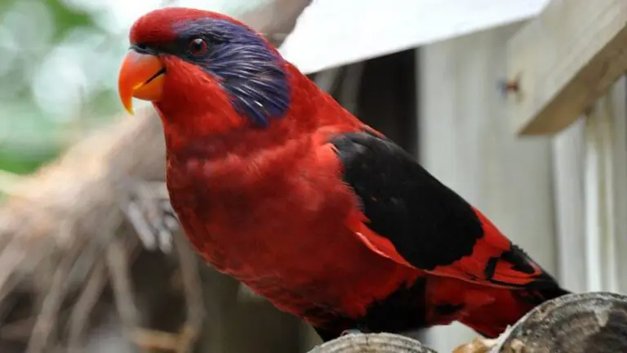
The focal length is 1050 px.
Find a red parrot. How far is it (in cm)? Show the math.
Pixel: (314, 190)
Endpoints: (128, 53), (500, 331)
Span in pixels = √((500 - 128)² + (331 - 53)²) = 464 px
Real span ≈ 22.0 cm
Depth = focal length · real span / span in pixels = 1050 · 22.0 / 464 = 49.8 cm
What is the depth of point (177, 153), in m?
0.499
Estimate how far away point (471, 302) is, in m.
0.536
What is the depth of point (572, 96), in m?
0.668
